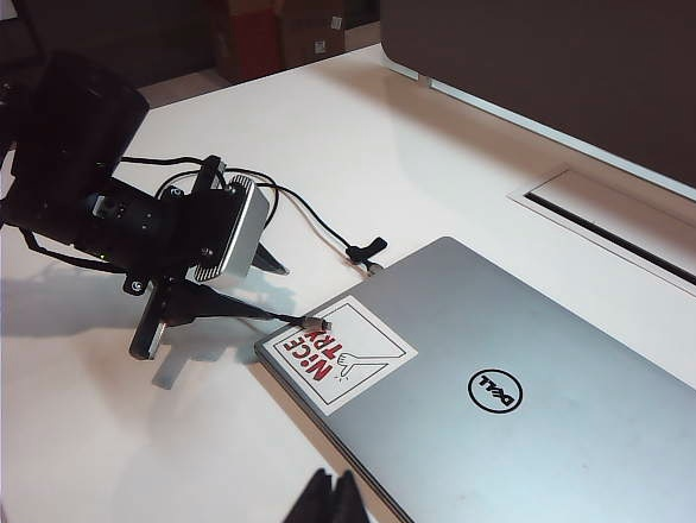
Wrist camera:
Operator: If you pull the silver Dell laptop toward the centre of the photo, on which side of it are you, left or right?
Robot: left
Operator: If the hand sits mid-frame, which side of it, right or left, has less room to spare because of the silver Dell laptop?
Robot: right
